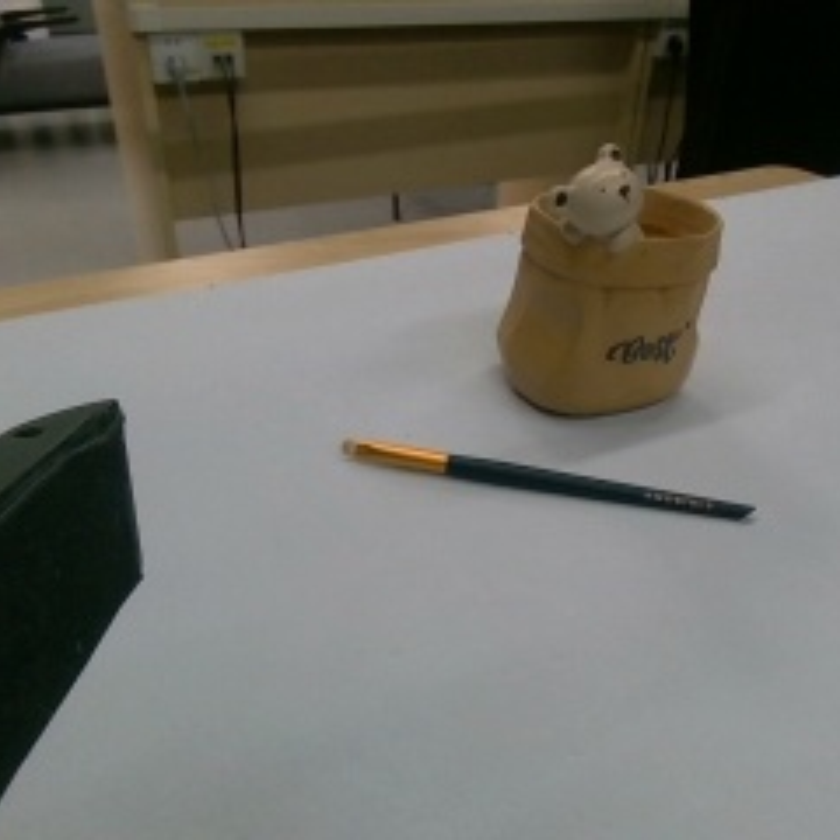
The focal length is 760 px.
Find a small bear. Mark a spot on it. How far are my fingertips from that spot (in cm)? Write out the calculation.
Where the fingertips would meet: pixel (498, 433), depth ~ 11.2 cm
Small bear: pixel (596, 201), depth ~ 26.4 cm
Ahead = object depth - fingertip depth = 26.4 - 11.2 = 15.2 cm
Right of the fingertips ~ 4.8 cm
Down from the fingertips ~ -7.8 cm
Total distance = sqrt(ahead**2 + right**2 + down**2) = sqrt(15.2**2 + 4.8**2 + (-7.8)**2) = 17.7 cm
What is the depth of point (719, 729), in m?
0.20
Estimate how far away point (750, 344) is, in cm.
38.2
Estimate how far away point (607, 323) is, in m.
0.29
